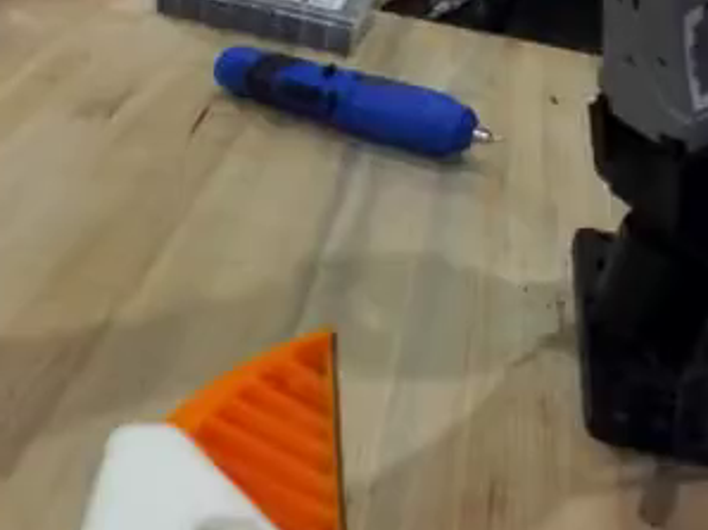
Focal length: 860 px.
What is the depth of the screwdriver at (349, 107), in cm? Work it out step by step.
Physical size ≈ 4.5 cm
Edges: (343, 131), (359, 71)
Apparent size = √((359 − 343)² + (131 − 71)²) = 62 px
Distance = focal length × physical size ÷ apparent size = 860 × 4.5 ÷ 62 = 62.4 cm
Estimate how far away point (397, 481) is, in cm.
38.7
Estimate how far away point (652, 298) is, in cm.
45.7
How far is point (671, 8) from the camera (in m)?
0.346
